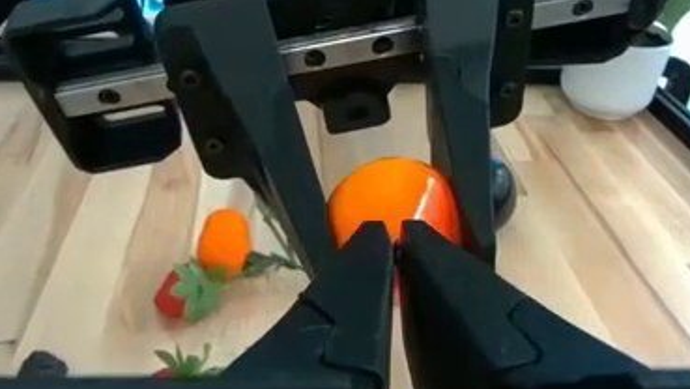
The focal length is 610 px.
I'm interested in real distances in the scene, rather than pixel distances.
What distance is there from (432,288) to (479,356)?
1.8 centimetres

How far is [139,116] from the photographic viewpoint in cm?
19.7

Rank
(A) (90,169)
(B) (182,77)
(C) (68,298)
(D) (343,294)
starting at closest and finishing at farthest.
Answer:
(D) (343,294) → (B) (182,77) → (A) (90,169) → (C) (68,298)

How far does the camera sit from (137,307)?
38.0 cm

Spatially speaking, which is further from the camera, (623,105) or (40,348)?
(623,105)

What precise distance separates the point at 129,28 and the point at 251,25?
44 millimetres

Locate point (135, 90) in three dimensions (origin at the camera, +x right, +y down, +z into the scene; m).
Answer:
(-0.060, -0.030, 0.174)

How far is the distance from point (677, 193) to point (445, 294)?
0.508m

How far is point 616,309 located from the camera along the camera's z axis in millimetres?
399

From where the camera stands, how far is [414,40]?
17.3 cm

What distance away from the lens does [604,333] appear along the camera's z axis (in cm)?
38.2

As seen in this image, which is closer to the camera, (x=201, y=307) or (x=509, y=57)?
(x=509, y=57)

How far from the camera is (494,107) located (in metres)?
0.177

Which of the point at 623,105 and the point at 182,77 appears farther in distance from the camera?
the point at 623,105

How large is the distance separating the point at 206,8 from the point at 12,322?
296 mm

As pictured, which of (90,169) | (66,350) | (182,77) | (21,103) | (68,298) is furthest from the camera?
(21,103)

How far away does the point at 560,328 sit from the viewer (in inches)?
2.70

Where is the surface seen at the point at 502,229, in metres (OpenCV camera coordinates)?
(0.118, 0.025, 0.461)

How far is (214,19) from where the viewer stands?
14.6cm

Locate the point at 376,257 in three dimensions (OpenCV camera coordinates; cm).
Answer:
(0.5, 0.9, 9.0)

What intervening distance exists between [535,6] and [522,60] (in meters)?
0.017

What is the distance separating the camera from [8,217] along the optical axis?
439mm

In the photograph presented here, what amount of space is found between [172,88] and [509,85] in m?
0.093
